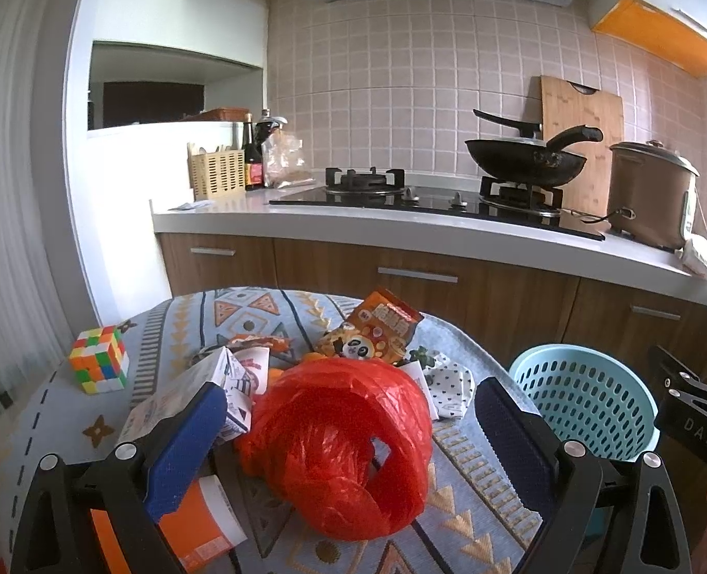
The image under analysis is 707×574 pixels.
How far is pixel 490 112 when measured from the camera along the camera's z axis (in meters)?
0.854

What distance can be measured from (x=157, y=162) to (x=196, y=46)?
0.426 m

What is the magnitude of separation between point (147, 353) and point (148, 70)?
103.5 cm

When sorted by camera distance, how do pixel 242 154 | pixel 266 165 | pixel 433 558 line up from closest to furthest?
pixel 433 558, pixel 242 154, pixel 266 165

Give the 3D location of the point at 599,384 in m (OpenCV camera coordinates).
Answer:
(0.435, 0.167, 0.413)

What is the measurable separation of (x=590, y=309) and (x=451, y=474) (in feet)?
1.451

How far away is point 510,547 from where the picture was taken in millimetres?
150

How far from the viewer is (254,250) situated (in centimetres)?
65.6

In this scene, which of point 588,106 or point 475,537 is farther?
point 588,106

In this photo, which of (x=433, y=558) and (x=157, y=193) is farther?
(x=157, y=193)

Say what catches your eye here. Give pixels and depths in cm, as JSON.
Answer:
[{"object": "panda snack packet", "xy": [373, 337], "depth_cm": 33.5}, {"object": "crumpled red plastic bag", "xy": [342, 445], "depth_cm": 18.0}, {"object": "light blue basket", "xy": [584, 399], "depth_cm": 43.8}, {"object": "tabletop", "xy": [455, 538], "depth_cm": 16.5}, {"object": "orange paper cup", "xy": [202, 528], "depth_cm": 13.1}]

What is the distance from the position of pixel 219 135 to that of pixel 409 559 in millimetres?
1124

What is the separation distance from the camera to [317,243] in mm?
599

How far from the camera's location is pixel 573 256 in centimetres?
42.8

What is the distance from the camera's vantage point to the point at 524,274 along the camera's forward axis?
0.485 metres

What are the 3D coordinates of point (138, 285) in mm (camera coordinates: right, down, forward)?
(-575, -8, 711)

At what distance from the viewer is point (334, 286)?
628 millimetres

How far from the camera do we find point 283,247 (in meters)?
0.631
